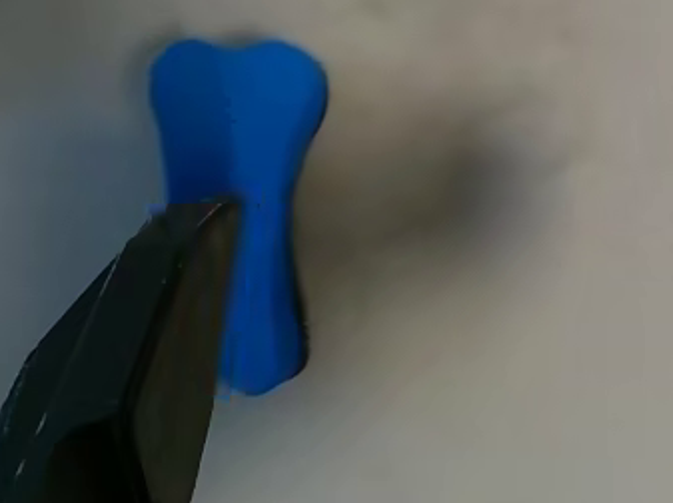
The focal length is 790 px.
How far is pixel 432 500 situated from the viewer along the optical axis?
0.165 m

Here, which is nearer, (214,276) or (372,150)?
(214,276)

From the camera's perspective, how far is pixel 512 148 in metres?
0.155

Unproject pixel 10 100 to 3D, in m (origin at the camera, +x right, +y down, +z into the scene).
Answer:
(-0.069, -0.032, 0.171)

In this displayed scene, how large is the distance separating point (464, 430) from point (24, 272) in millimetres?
98

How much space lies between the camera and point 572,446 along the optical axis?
159 millimetres

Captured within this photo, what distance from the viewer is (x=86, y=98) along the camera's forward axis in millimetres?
168

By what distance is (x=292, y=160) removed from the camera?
0.151 m

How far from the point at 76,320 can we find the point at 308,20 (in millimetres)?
90

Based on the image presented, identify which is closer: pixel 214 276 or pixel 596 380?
pixel 214 276

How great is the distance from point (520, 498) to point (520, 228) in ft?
0.180

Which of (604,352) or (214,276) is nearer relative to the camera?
(214,276)

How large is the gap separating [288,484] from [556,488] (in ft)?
0.180

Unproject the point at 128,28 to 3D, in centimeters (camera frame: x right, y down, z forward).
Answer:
(-4.3, -4.7, 16.5)

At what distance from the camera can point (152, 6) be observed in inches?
6.45

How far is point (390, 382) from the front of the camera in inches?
6.47

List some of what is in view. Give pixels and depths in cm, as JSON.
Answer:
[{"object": "eraser", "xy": [268, 152], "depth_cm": 14.8}]

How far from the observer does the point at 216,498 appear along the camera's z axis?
6.80 inches
